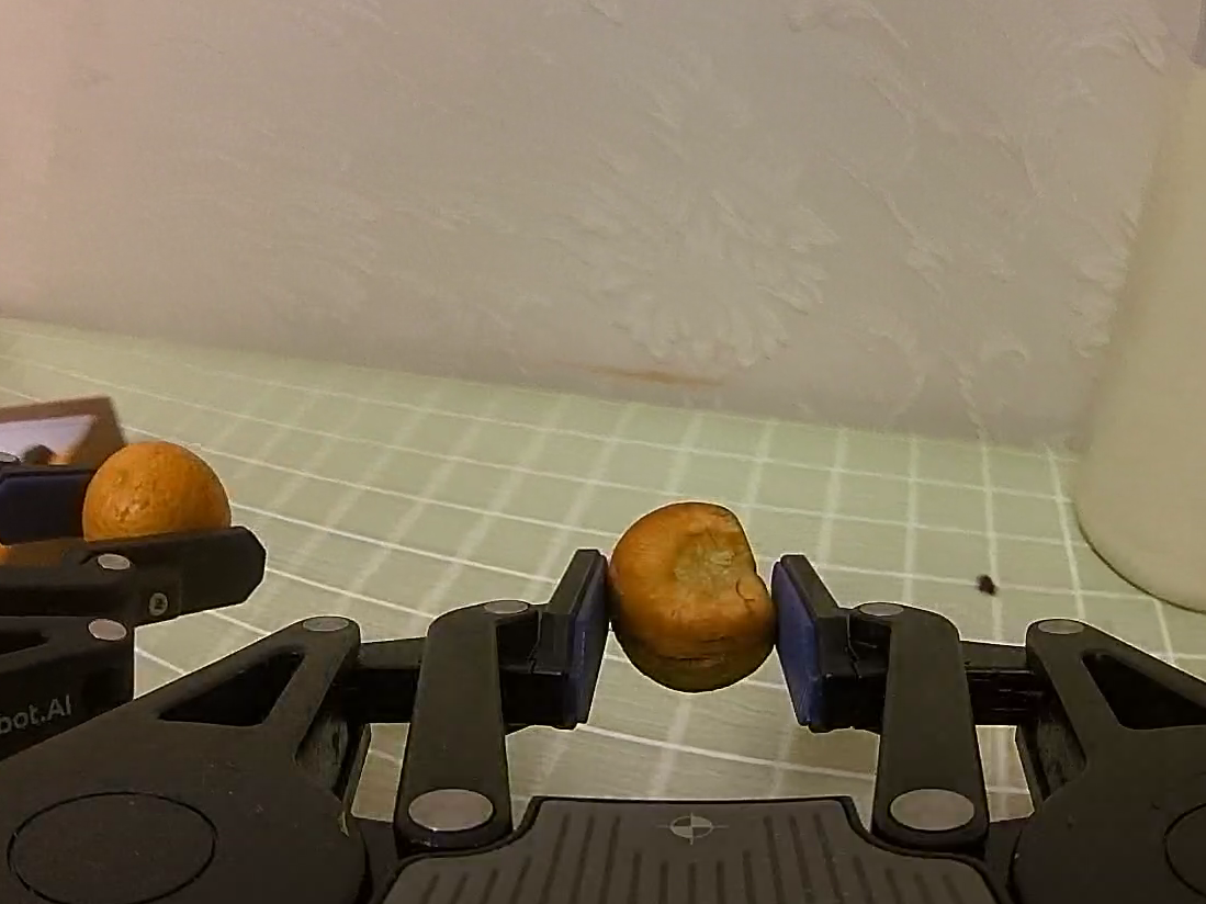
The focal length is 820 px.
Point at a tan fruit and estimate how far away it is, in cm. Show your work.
Location: (689, 601)
Edges: (650, 512), (722, 686)
Size in pixels = √((722 - 650)² + (686 - 512)²) = 188 px
Physical size ≈ 3.3 cm
Depth = focal length · physical size / size in pixels = 820 · 3.3 / 188 = 14.4 cm
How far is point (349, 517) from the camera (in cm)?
36.7
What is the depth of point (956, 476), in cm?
39.2
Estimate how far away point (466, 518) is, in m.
0.370
